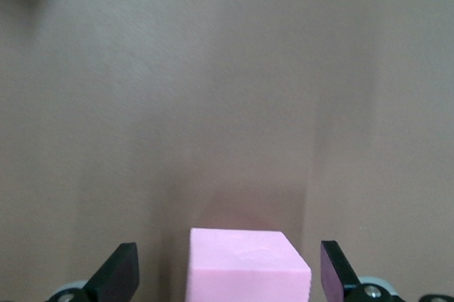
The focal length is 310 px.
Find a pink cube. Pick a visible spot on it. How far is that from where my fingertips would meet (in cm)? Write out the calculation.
Where the fingertips would meet: at (229, 247), depth ≈ 16.4 cm
Pink cube: at (249, 277), depth ≈ 15.0 cm
Ahead = object depth − fingertip depth = 15.0 − 16.4 = -1.4 cm
Right of the fingertips ≈ 1.1 cm
Down from the fingertips ≈ 1.0 cm
Straight-line distance = √(ahead² + right² + down²) = √((-1.4)² + 1.1² + 1.0²) = 2.0 cm
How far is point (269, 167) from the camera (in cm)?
21.4
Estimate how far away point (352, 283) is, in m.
0.113
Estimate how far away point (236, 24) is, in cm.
20.7
